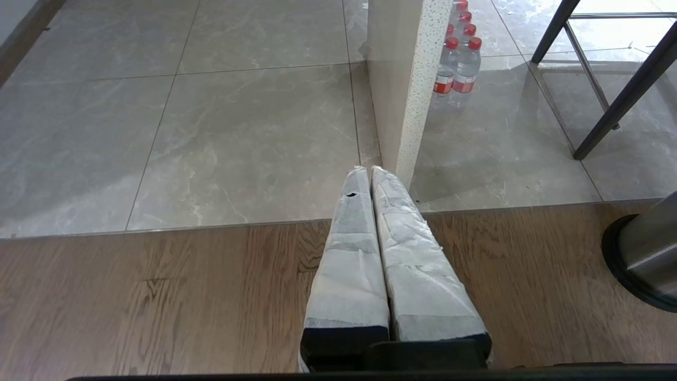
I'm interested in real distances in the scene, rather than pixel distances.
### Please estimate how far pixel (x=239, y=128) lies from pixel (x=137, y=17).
838 mm

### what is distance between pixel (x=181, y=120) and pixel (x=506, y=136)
991 mm

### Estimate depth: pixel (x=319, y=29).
1331 mm

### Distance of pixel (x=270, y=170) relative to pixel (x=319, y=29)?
692 mm

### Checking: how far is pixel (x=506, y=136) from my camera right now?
1009 mm

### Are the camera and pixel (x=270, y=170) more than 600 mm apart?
Yes

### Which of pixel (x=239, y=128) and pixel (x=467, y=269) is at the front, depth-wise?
Pixel (x=467, y=269)

